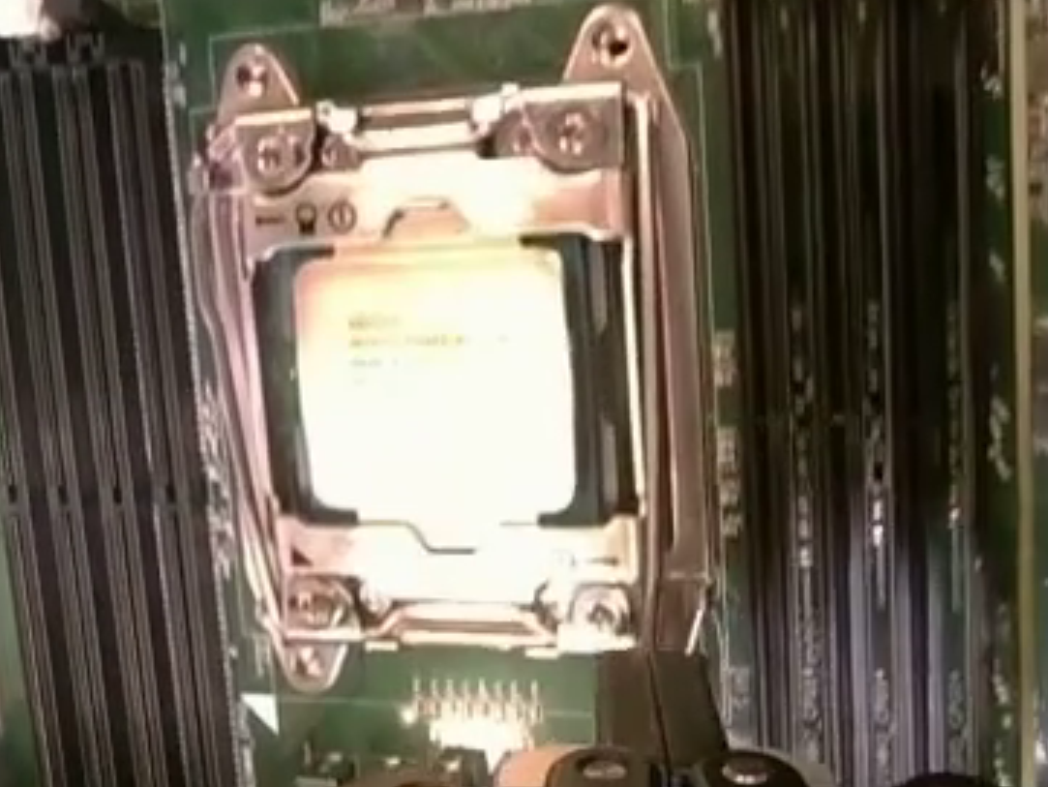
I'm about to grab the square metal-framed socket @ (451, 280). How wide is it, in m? 0.076 m
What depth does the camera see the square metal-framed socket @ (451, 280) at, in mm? 164 mm
